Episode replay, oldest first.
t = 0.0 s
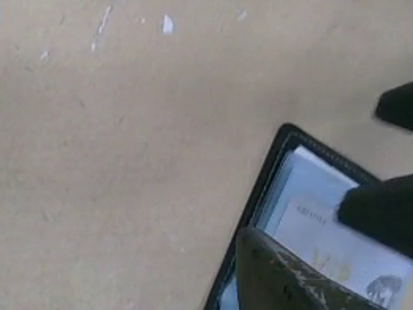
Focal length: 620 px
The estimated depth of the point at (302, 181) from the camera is 277 mm.
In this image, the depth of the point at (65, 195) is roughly 225 mm.
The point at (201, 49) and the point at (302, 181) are 74 mm apart.
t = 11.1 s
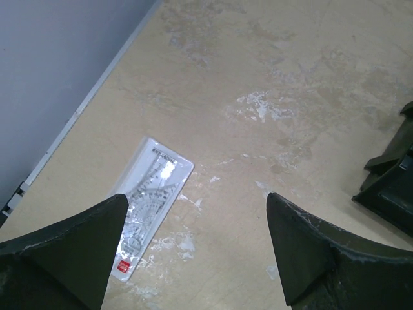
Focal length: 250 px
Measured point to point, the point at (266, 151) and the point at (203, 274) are 175 mm apart.
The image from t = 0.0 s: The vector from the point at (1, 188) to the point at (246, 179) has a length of 108 mm.
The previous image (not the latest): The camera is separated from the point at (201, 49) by 254 mm.
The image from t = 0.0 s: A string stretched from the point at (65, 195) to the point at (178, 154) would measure 51 mm.
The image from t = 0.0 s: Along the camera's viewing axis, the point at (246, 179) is 272 mm out.
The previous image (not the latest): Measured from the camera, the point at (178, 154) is 252 mm away.
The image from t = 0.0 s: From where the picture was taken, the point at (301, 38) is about 284 mm away.
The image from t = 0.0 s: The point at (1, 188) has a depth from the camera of 211 mm.
